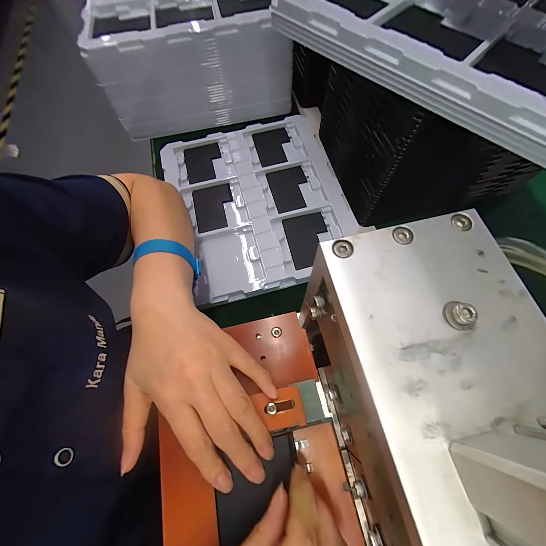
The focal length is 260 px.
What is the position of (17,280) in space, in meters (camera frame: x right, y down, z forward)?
(-0.186, 0.005, 0.187)

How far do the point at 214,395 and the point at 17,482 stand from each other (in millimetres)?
128

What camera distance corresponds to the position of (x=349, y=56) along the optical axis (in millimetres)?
263

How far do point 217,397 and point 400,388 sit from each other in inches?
5.21

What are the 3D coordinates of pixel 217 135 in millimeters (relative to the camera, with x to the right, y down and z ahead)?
(-102, -252, 470)

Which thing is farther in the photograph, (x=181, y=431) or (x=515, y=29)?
(x=515, y=29)

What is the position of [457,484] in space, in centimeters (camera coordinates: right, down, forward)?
(6.1, 7.0, 8.5)

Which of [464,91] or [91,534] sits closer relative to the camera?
[91,534]

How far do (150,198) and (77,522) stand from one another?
297mm

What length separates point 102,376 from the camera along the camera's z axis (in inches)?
8.40

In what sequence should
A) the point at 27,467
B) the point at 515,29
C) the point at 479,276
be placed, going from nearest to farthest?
the point at 479,276, the point at 27,467, the point at 515,29

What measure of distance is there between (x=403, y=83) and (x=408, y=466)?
300 mm

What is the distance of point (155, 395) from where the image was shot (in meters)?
0.19

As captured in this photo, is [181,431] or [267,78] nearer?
[181,431]

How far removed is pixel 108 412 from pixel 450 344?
0.25 metres

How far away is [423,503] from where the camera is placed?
84mm

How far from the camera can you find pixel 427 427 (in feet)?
0.30

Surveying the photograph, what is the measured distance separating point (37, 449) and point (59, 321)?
0.09 meters

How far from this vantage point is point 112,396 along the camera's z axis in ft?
0.72

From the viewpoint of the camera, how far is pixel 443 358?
0.328ft

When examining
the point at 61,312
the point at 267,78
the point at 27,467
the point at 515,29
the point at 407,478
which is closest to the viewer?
the point at 407,478

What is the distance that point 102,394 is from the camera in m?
0.21

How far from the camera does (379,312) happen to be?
107 millimetres
